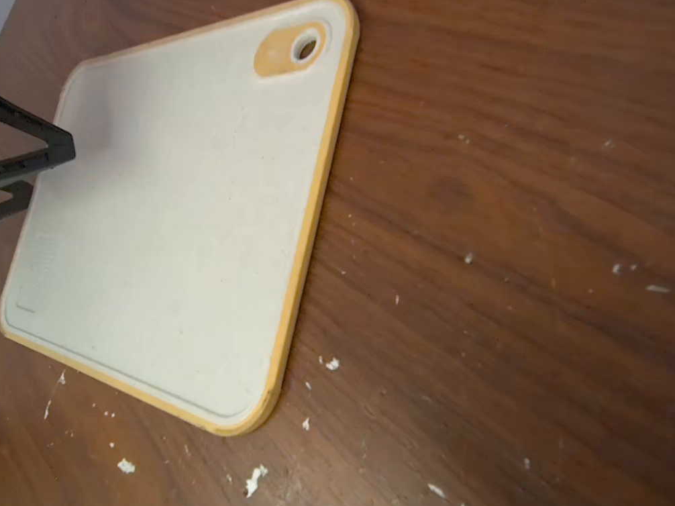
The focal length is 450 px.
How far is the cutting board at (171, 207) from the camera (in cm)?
24.2
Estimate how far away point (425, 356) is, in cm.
15.7
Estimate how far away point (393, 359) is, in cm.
16.3
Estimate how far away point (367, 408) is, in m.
0.164
